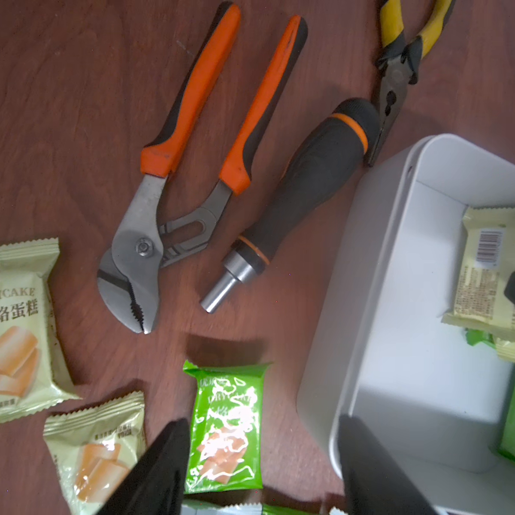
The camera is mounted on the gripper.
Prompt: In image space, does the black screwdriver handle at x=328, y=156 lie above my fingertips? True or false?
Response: True.

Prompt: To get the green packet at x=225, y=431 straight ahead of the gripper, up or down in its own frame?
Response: down

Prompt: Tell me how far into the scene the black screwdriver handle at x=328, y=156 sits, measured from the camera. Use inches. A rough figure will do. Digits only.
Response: 7

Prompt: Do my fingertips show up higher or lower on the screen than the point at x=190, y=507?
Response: Higher.

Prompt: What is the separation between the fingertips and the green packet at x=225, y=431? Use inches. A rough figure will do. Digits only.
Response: 3

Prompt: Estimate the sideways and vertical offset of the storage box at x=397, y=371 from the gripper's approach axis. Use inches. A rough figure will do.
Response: right by 4, down by 3

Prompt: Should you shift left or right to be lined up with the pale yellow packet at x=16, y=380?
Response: left

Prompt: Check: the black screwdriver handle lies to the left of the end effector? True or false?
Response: False.

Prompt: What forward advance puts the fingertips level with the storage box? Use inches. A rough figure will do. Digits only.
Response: 4

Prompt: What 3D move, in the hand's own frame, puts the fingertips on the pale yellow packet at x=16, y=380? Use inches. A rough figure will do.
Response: left by 5, down by 1, forward by 2

